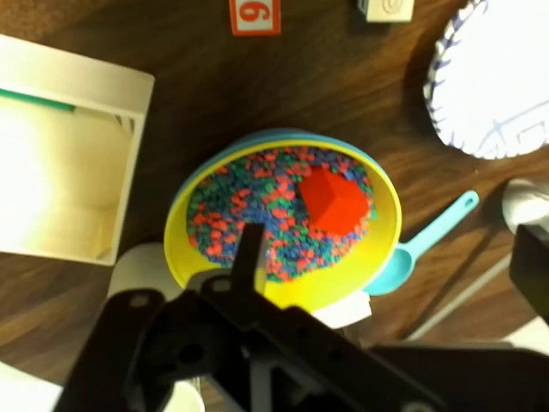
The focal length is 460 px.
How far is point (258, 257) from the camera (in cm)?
13.1
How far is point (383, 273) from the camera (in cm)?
47.3
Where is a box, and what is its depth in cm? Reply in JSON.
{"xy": [20, 112], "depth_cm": 32.4}
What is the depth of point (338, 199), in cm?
30.5
